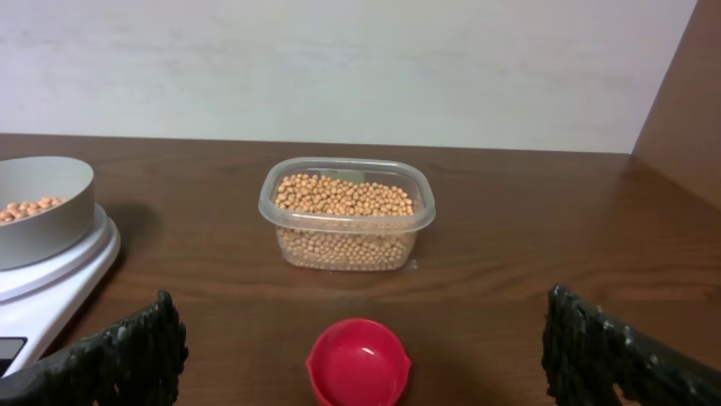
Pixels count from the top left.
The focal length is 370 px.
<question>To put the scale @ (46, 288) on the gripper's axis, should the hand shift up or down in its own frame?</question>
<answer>down</answer>
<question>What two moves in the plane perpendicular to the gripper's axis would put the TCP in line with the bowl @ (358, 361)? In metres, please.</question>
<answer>0.001m to the right, then 0.134m down</answer>
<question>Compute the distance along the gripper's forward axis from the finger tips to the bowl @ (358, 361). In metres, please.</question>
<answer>0.112m</answer>
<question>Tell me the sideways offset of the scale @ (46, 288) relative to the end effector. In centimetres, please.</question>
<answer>24.6cm to the left</answer>
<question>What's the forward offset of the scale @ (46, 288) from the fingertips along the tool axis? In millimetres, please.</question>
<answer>158mm</answer>
